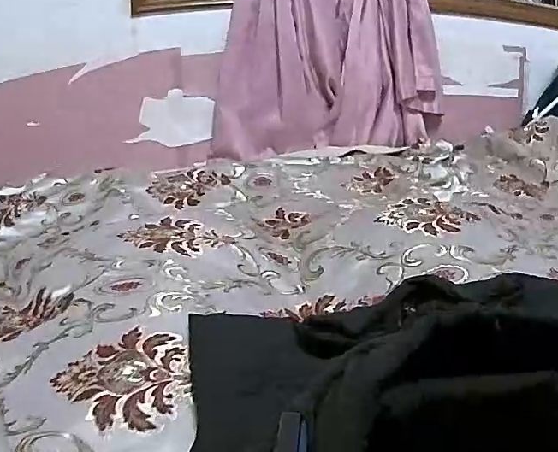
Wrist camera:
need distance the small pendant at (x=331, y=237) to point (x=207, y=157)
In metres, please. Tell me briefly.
I don't see any small pendant in this image.
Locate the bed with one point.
(x=57, y=316)
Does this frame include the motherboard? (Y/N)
N
